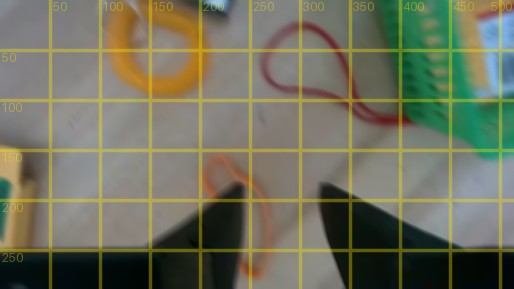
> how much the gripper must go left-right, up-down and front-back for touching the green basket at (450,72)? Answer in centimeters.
7.1 cm to the right; 4.8 cm up; 1.7 cm forward
